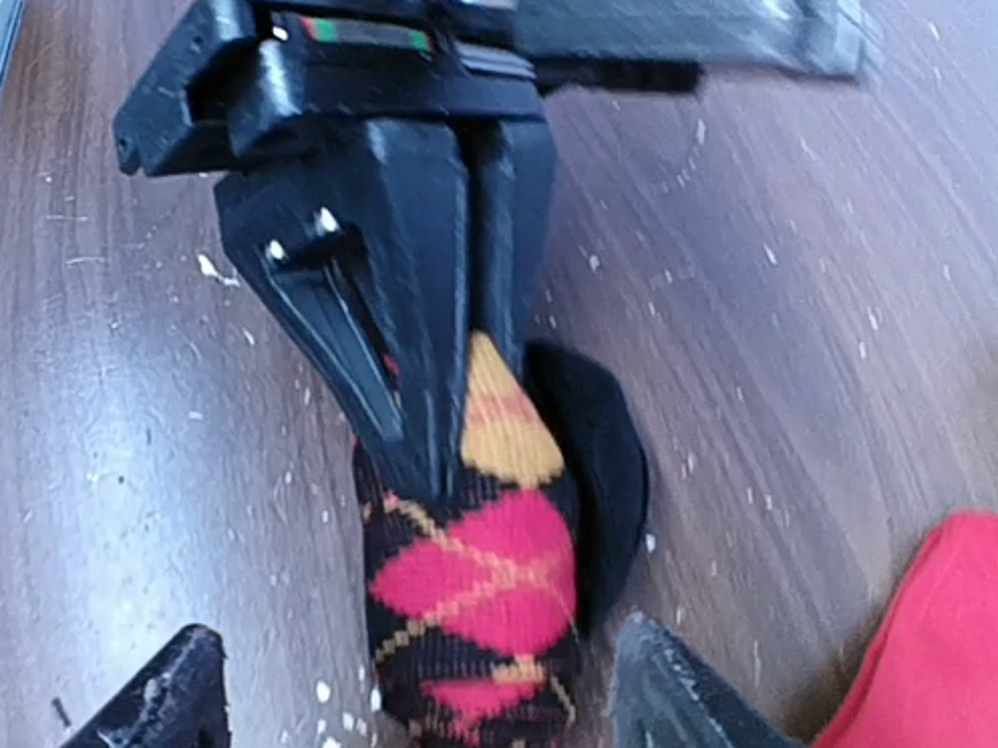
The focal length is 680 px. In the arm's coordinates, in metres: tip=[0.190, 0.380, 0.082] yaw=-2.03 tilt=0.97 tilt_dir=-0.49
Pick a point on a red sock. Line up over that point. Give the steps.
Red sock: at (944, 702)
Going straight down, the gripper lands at: (413, 666)
Gap right in the picture ≈ 0.157 m
Gap up in the picture ≈ -0.035 m
Picture right, in the arm's axes = (cos(yaw), sin(yaw)) = (cos(-2.03), sin(-2.03)) = (-0.443, -0.896)
Picture up, in the arm's axes = (-sin(yaw), cos(yaw)) = (0.896, -0.443)
Move = gap right × picture right + gap up × picture up = 0.157 × (-0.443, -0.896) + (-0.035) × (0.896, -0.443) = (-0.101, -0.125) m
Goal = tip + move = (0.190, 0.380) + (-0.101, -0.125) = (0.089, 0.255) m
Length of the move = √((-0.101)² + (-0.125)²) = 0.161 m
Lined up already (within 0.02 m)? 0.161 ≥ 0.02, so no
